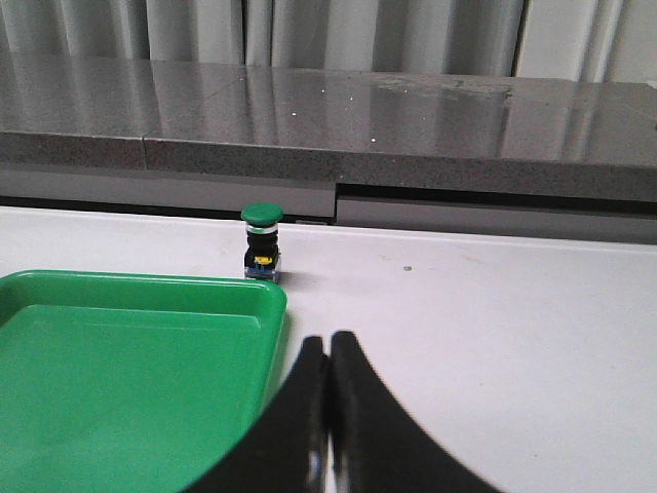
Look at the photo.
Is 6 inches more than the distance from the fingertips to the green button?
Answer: nope
